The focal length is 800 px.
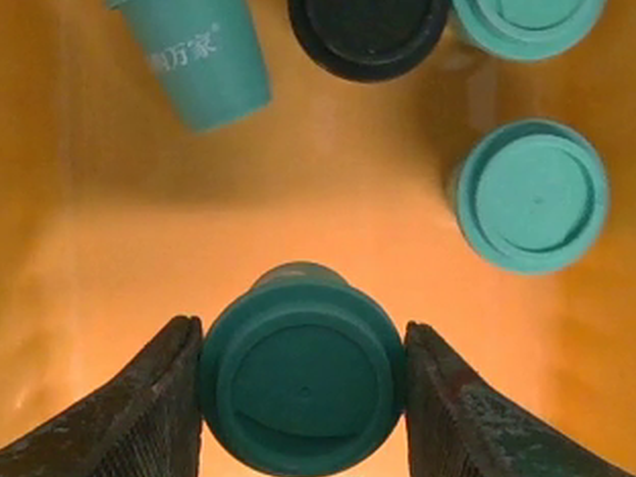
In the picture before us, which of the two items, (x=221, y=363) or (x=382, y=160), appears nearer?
(x=221, y=363)

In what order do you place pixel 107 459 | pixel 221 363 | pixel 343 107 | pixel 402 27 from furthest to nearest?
pixel 343 107 → pixel 402 27 → pixel 221 363 → pixel 107 459

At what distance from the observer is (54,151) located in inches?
8.21

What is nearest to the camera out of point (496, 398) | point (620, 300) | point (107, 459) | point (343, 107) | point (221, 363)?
point (107, 459)

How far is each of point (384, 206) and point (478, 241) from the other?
0.04 metres

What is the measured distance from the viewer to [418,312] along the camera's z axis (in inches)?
8.87

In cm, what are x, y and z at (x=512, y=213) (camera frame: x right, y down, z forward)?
(4.5, -0.6, 18.4)

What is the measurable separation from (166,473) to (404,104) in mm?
139

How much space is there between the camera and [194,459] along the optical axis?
0.12 m

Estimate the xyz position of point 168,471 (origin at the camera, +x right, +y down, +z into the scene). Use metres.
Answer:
(-0.019, 0.030, 0.103)

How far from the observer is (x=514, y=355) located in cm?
22.8

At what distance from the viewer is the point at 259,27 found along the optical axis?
21.1 cm

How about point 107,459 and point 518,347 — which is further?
point 518,347

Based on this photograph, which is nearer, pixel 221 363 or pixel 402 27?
pixel 221 363

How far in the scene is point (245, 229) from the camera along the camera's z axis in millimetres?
219

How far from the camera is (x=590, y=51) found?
7.84 inches

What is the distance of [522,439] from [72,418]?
54 mm

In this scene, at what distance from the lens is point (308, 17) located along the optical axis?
0.17 metres

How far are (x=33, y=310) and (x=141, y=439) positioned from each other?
123mm

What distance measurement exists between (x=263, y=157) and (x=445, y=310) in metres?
0.07

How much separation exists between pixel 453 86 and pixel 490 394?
0.418 feet

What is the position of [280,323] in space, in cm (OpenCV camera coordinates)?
(-0.6, 1.4, 12.8)

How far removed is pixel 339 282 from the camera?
13.7 centimetres
